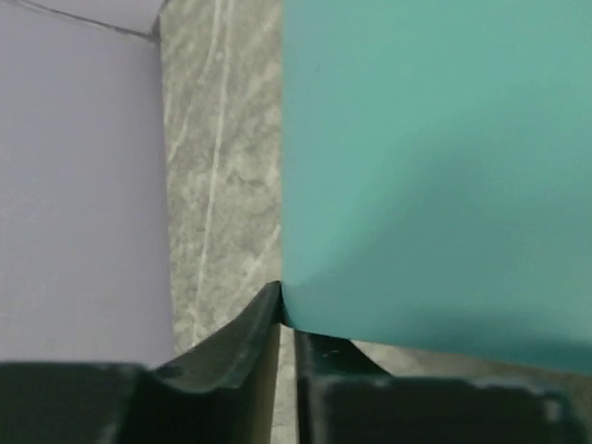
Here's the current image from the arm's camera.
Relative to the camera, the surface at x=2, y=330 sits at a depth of 312 millimeters.
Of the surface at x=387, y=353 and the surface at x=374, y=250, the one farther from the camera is the surface at x=387, y=353.
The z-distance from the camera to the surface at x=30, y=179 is 343 millimeters.
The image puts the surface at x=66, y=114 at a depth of 368 millimeters.
